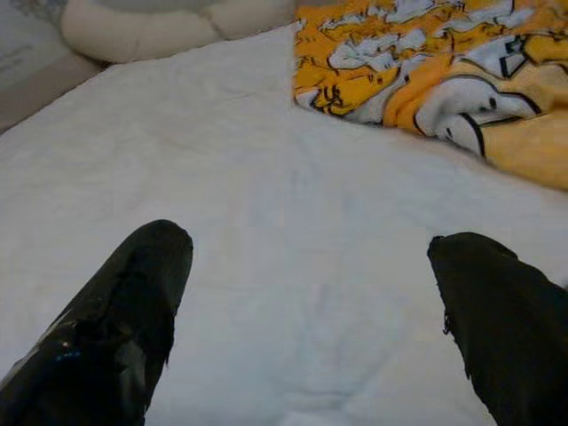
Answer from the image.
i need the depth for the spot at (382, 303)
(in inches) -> 11.1 in.
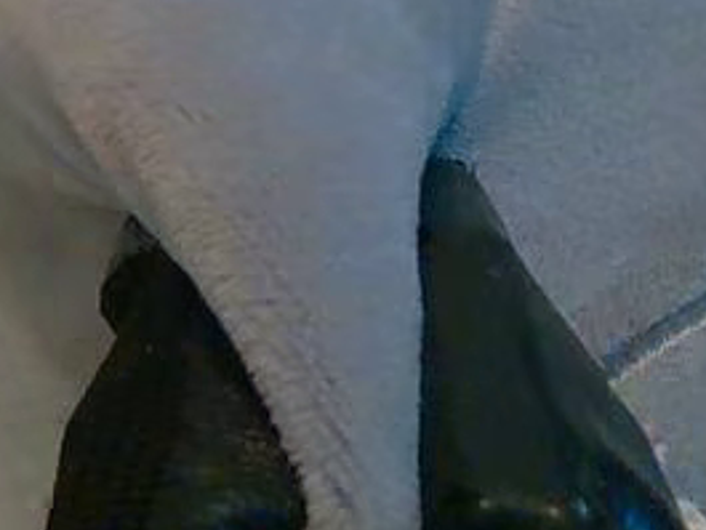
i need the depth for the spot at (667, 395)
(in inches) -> 4.0 in.
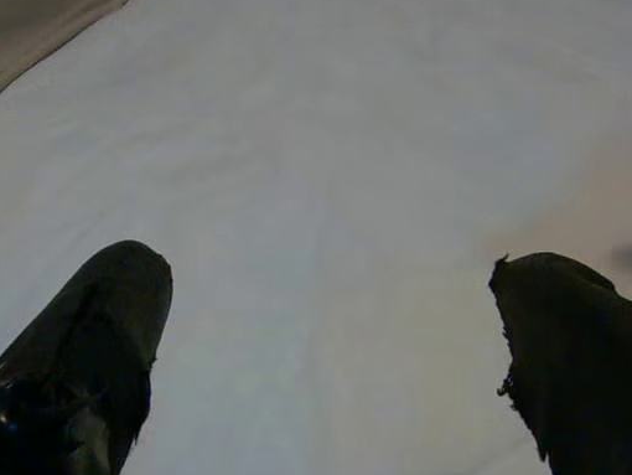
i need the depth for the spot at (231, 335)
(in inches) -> 10.7 in.
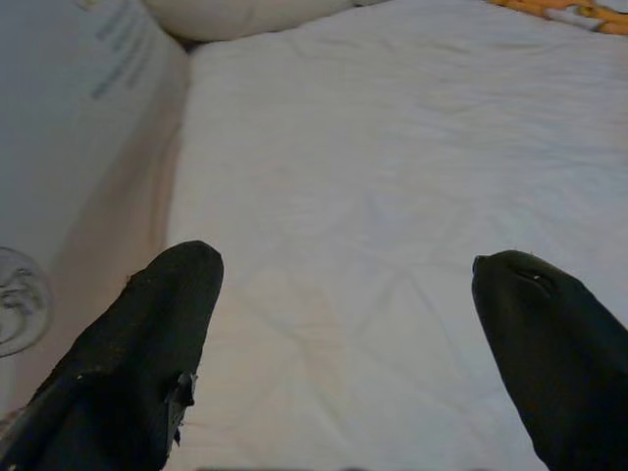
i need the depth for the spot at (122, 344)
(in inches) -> 2.4 in.
